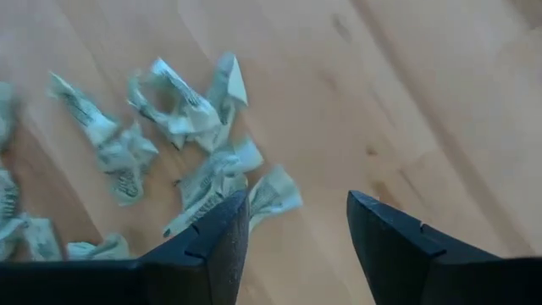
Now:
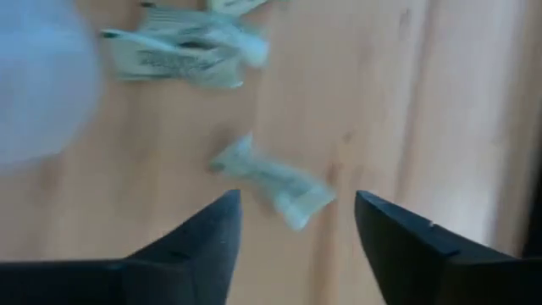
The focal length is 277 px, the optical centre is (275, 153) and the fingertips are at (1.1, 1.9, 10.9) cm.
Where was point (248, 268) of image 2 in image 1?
out of view
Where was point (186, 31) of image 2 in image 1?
[205, 182]
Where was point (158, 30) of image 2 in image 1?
[190, 194]
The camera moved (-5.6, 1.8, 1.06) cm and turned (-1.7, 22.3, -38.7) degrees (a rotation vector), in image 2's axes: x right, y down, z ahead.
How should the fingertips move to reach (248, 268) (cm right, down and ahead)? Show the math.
Same point in image 1: out of view, so can't triangulate
Depth ≈ 15.2 cm
Right of the camera = (x - centre x) · depth / focal length = (248 - 275) · 15.2 / 277 = -1.5 cm
Down from the camera = (y - centre y) · depth / focal length = (268 - 153) · 15.2 / 277 = 6.3 cm
Offset = (right, down, depth) - fingertips = (-1.5, 6.3, 15.2) - (1.1, 1.9, 10.9) = (-2.6, 4.4, 4.3) cm
Between the fingers? no
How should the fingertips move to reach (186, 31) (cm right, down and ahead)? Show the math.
Same point in image 1: (205, 182)
Lens distortion: small
Corrected for the turn = (205, 182) rotated by (1.7, -22.3, 38.7) degrees = (79, 79)
Disparity in x = 79 - 186 = -107 px
Pixels from centre = 79 - 275 = -196 px
Depth = (focal length · move right - pixels from centre · move ahead) / disparity = (277 · (-5.6) - (-196) · 1.06) / (-107) = (-1551.2 - (-207.76)) / (-107) = -1343.44 / (-107) = 12.6 cm
Right of the camera = (x - centre x) · depth / focal length = (186 - 275) · 12.6 / 277 = -4.0 cm
Down from the camera = (y - centre y) · depth / focal length = (31 - 153) · 12.6 / 277 = -5.5 cm
Offset = (right, down, depth) - fingertips = (-4.0, -5.5, 12.6) - (1.1, 1.9, 10.9) = (-5.1, -7.4, 1.7) cm
Between the fingers? no
